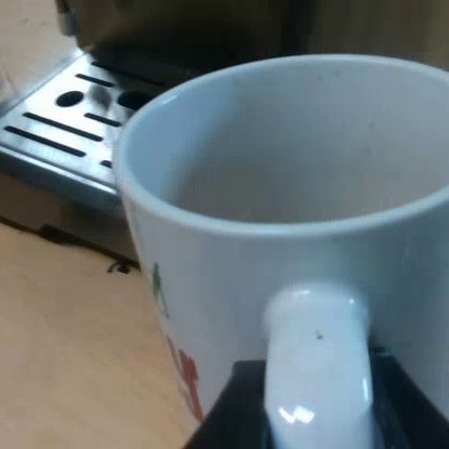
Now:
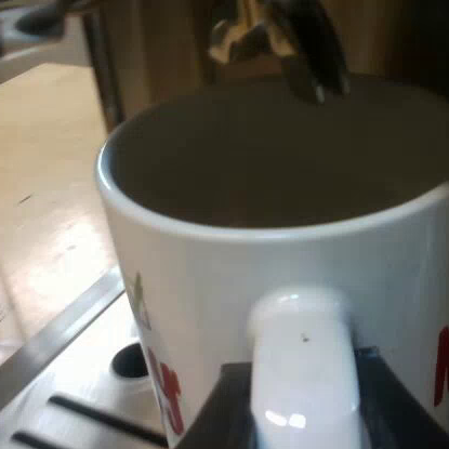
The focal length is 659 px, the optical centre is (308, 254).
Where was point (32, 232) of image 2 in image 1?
[28, 45]
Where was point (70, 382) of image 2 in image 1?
[37, 111]
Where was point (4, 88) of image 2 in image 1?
out of view
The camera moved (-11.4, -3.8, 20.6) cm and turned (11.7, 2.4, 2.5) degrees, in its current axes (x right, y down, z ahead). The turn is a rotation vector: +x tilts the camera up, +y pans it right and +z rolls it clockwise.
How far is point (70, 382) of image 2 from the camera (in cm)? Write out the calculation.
In image 1: (37, 111)
Lens distortion: small
Corrected for the turn = (37, 111) rotated by (-11.7, -2.4, -2.5) degrees = (7, 259)
Disparity in y = 259 − 382 = -123 px
Pixels from centre = 259 − 254 = 5 px
Depth = (focal length × move down − pixels from centre × move ahead) ÷ disparity = (659 × (-3.8) − 5 × 20.6) ÷ (-123) = (-2504.2 − 103) ÷ (-123) = -2607.2 ÷ (-123) = 21.2 cm
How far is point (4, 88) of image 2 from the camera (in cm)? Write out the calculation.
In image 1: out of view, so can't triangulate
Estimated depth ≈ 60.7 cm
